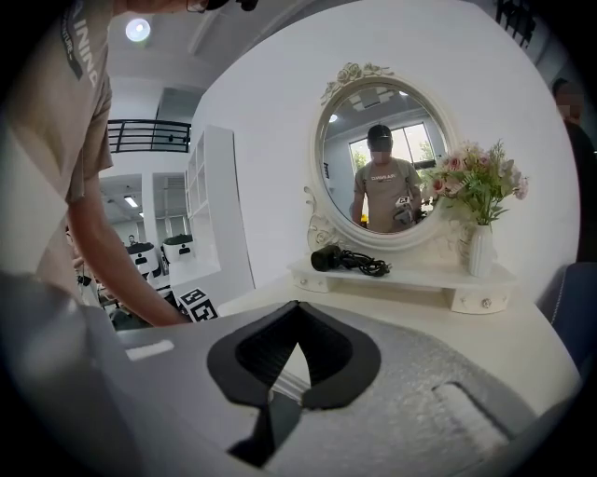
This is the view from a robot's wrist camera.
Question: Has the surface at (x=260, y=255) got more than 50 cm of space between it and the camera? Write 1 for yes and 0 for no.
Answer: 1

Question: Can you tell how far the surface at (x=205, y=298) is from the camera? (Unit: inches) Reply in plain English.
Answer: Measured from the camera, the surface at (x=205, y=298) is 11.1 in away.

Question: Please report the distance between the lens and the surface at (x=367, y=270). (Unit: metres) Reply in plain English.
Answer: The camera sees the surface at (x=367, y=270) at a depth of 0.378 m.

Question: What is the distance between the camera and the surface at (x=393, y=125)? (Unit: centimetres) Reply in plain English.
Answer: In this image, the depth of the surface at (x=393, y=125) is roughly 35.5 cm.

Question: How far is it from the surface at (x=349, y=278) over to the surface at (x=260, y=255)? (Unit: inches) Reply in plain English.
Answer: In the real scene, the surface at (x=349, y=278) and the surface at (x=260, y=255) are separated by 27.6 in, point to point.

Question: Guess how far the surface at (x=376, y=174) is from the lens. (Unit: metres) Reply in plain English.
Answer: The depth of the surface at (x=376, y=174) is 0.432 m.

